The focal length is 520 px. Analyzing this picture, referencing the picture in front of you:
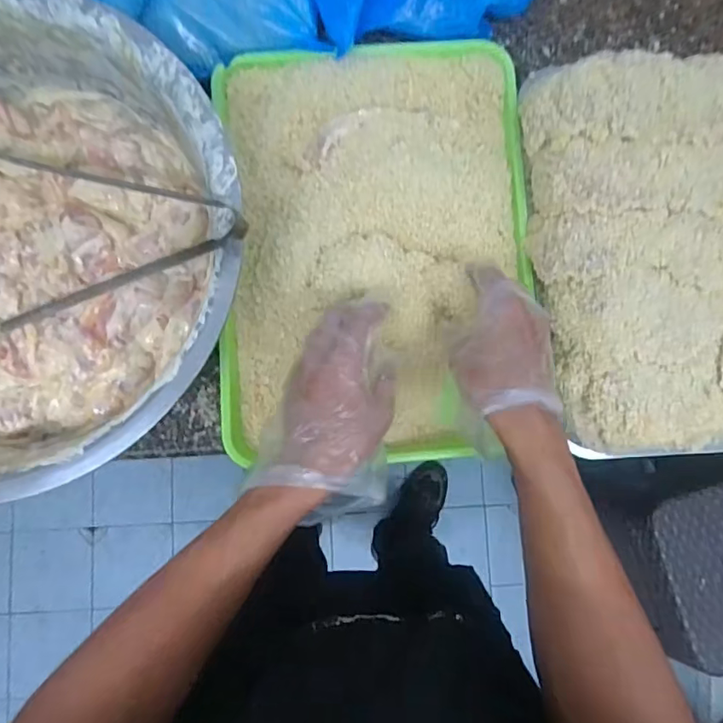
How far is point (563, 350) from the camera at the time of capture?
45.9 cm

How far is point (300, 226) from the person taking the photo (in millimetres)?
486

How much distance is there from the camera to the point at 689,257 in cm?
44.6

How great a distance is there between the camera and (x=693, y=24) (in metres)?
0.577

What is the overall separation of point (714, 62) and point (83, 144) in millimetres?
584

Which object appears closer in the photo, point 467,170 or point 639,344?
point 639,344

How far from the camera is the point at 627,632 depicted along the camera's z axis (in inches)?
12.99

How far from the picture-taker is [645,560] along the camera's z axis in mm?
823

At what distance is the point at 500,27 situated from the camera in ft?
1.851

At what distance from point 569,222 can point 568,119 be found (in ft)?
0.287

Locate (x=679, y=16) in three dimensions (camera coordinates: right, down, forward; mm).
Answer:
(351, -380, 576)

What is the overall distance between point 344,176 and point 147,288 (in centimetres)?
20.5

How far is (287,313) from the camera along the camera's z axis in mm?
488

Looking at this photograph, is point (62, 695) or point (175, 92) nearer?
point (62, 695)

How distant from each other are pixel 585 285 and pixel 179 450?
40.6cm

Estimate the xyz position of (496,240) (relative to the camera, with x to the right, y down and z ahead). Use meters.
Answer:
(0.128, -0.115, 0.497)

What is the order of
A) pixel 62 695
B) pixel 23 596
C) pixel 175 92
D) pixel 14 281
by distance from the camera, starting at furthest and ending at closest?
pixel 23 596, pixel 14 281, pixel 175 92, pixel 62 695

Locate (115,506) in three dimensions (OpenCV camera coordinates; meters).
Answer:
(-0.629, 0.370, 1.339)

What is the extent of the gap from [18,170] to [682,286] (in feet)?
1.963

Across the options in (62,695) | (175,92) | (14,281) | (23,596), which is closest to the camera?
(62,695)

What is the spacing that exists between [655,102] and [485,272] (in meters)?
0.218

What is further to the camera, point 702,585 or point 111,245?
point 702,585

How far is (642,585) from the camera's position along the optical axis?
0.822 m
